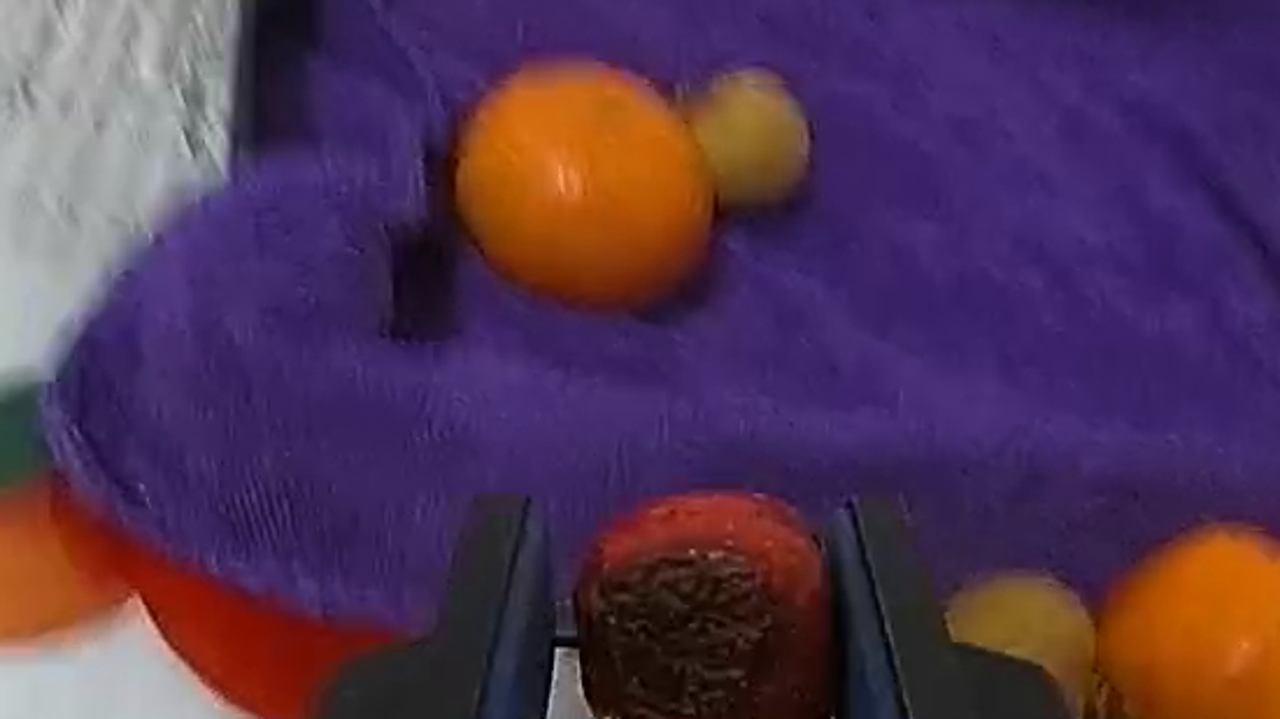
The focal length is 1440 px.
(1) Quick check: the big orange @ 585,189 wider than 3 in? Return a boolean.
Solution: False
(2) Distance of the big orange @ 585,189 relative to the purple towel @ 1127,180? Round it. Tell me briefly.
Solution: Looks like 7 in.
